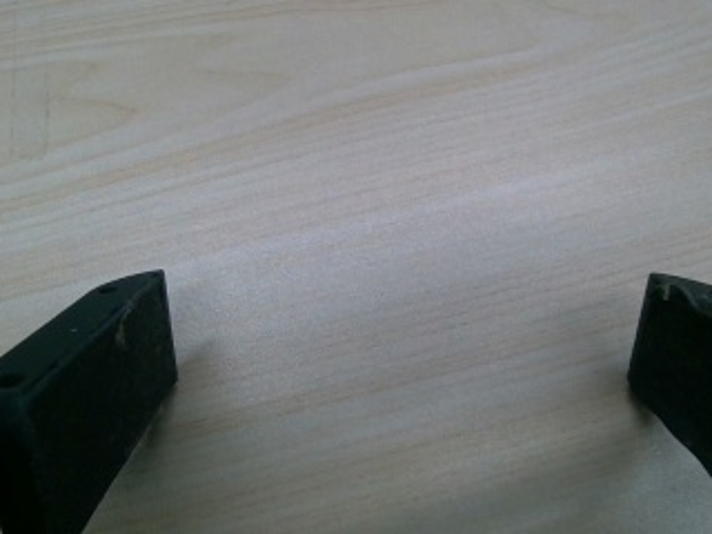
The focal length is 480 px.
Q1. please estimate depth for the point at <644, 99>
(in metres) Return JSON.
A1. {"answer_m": 0.133}

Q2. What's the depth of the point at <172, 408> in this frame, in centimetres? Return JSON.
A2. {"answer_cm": 10.0}

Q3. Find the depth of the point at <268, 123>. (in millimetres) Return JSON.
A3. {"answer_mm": 131}

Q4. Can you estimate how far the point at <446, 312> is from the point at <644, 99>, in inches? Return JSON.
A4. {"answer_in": 3.4}

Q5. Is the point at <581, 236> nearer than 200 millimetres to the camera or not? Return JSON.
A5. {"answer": true}

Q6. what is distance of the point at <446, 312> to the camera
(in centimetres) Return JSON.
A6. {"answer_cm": 10.8}

